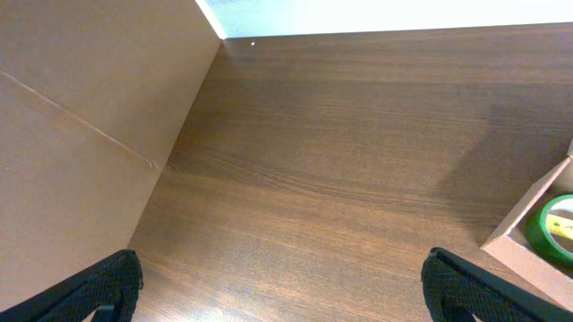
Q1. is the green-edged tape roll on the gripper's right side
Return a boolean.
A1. true

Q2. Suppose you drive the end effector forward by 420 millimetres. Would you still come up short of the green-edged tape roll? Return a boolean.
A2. false

